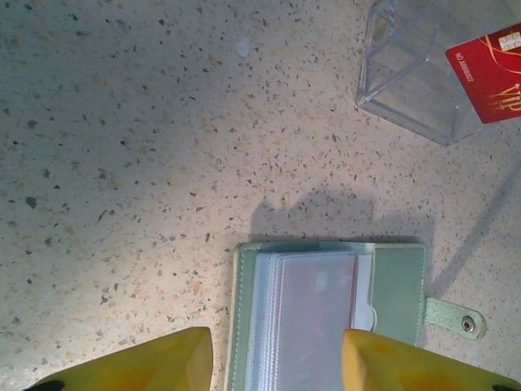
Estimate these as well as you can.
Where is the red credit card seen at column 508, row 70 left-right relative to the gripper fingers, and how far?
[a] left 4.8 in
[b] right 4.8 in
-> [b] right 4.8 in
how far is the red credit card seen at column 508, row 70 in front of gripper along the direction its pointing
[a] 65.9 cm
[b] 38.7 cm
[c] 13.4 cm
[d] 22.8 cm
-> [c] 13.4 cm
